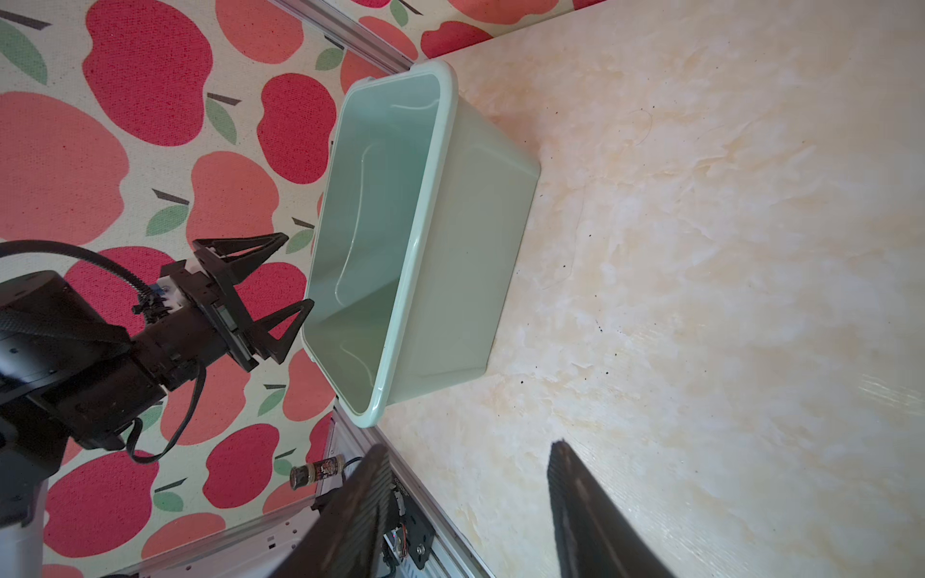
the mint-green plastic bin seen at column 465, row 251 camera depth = 36.6 cm
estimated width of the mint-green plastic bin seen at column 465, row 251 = 29.4 cm
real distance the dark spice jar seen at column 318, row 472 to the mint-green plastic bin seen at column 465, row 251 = 63.0 cm
